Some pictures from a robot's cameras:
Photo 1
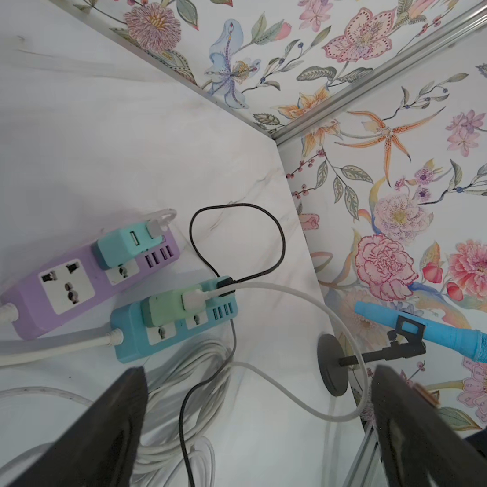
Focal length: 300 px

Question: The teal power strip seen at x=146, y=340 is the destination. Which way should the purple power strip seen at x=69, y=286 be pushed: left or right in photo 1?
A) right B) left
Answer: A

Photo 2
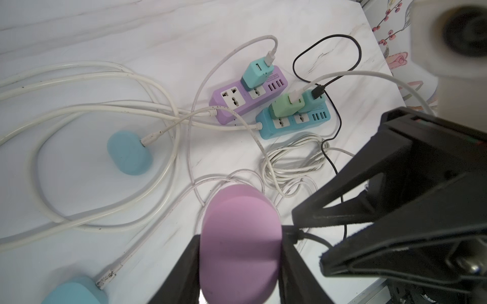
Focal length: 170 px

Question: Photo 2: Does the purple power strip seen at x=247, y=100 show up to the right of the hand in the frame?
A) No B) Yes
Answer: B

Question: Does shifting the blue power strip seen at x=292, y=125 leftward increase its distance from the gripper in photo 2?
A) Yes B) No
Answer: B

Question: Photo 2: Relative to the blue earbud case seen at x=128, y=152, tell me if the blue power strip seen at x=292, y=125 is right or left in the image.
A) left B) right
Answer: B

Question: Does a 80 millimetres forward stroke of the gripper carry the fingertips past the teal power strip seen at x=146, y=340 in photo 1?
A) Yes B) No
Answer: B

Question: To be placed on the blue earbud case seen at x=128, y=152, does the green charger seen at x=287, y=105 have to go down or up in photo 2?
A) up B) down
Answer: B

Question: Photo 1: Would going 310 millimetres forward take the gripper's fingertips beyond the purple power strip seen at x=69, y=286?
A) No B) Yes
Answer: B

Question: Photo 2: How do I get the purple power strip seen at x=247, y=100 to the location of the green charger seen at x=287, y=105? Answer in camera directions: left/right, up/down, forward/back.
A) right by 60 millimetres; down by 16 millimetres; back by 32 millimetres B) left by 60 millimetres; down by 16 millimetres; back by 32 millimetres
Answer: A

